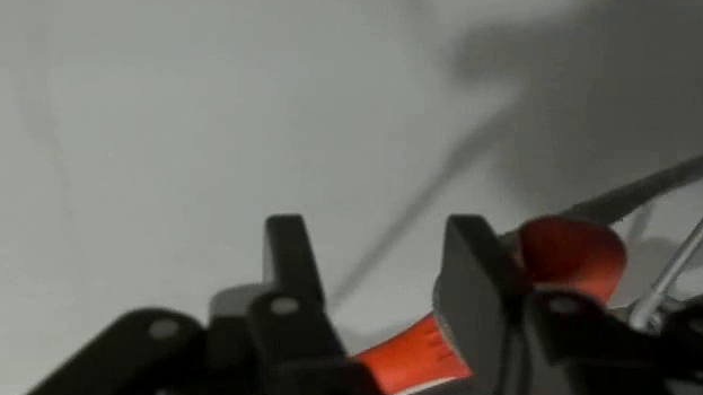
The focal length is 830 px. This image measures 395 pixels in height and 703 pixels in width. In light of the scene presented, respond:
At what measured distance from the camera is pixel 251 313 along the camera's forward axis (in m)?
0.126

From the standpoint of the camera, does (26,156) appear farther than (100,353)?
Yes

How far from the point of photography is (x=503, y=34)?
2.643 ft

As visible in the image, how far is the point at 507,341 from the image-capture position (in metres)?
0.138

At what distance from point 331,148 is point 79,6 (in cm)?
22.9

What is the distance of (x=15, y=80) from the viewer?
0.511 m

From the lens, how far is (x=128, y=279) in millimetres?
555

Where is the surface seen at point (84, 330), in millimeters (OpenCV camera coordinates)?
(-178, 89, 533)

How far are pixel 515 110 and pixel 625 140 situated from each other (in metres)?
0.168

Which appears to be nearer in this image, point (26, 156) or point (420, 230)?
point (26, 156)

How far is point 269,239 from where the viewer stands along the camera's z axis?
0.158 meters

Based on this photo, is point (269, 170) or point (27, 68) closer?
point (27, 68)

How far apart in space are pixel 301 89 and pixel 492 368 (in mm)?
527

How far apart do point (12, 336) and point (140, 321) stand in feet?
1.420

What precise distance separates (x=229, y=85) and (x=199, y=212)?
0.100 m

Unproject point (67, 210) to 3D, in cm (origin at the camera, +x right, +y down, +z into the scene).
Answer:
(-18.9, 0.9, 52.9)

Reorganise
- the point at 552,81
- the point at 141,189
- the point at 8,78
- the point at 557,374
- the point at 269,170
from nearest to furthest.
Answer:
the point at 557,374 → the point at 8,78 → the point at 141,189 → the point at 269,170 → the point at 552,81

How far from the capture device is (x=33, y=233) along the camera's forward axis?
0.514 metres

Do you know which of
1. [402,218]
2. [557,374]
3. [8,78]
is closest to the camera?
[557,374]

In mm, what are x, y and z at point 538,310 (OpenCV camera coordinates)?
(28, 17, 131)

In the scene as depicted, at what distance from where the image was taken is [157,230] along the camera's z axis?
1.870 feet

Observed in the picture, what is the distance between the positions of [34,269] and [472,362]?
0.427m

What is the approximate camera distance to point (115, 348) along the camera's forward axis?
11.2 centimetres
